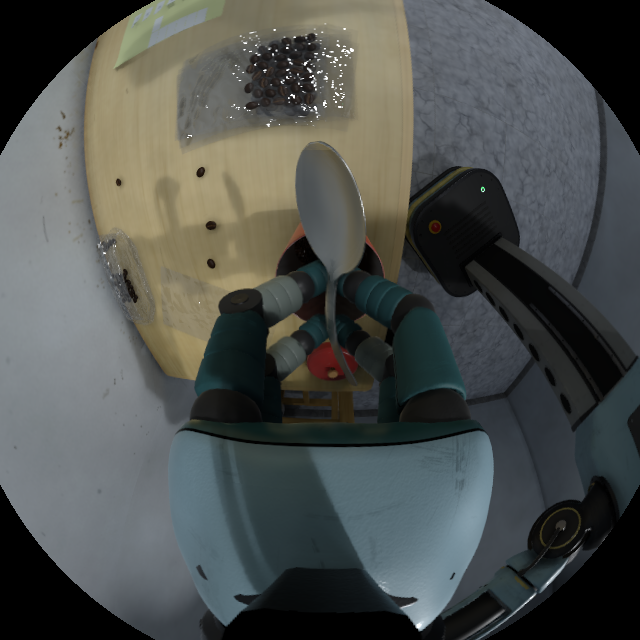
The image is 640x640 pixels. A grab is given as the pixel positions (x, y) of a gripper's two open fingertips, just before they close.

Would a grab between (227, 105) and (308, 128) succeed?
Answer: No

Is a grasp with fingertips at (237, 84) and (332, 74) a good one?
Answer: Yes

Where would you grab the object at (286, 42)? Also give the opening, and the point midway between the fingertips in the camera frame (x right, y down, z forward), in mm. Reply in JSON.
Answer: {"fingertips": [[240, 84], [328, 76]], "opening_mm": 83, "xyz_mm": [-34, -221, 106]}

